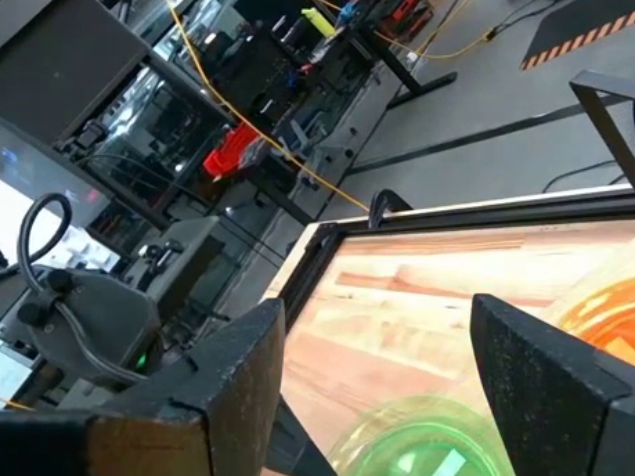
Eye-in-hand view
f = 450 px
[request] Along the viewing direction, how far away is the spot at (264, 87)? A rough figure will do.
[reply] 2.5 meters from the camera.
